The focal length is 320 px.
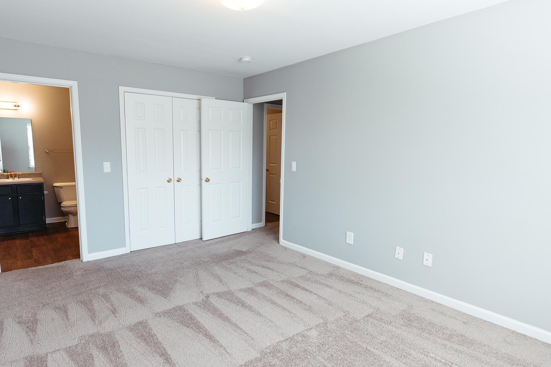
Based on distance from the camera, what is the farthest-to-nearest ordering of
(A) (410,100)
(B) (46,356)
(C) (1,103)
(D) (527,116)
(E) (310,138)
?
(C) (1,103)
(E) (310,138)
(A) (410,100)
(D) (527,116)
(B) (46,356)

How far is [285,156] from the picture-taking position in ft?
13.9

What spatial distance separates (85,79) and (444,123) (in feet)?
11.9

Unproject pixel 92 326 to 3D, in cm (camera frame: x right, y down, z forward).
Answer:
(-139, 108, 231)

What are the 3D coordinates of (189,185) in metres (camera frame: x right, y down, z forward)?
(-1.22, 0.03, 4.40)

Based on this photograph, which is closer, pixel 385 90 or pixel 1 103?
pixel 385 90

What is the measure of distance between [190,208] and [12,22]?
273cm

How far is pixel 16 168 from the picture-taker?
4.96 m

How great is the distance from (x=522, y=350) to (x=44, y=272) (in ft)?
14.0

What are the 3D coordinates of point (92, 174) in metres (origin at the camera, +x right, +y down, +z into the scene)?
(-2.13, -0.11, 3.55)

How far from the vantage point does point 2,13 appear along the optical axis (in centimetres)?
239

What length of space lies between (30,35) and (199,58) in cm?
165

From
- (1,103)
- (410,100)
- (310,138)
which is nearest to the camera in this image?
(410,100)

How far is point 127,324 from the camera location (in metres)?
2.35

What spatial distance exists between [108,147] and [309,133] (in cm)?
240

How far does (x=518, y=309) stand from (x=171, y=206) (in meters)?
3.71

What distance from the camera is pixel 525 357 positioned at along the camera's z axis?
2.21 m

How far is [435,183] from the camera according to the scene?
2872 mm

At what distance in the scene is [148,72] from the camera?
3.89 meters

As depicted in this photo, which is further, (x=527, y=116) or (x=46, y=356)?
(x=527, y=116)

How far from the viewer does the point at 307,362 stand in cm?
203

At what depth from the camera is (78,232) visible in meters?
4.65

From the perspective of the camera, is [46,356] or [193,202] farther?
[193,202]
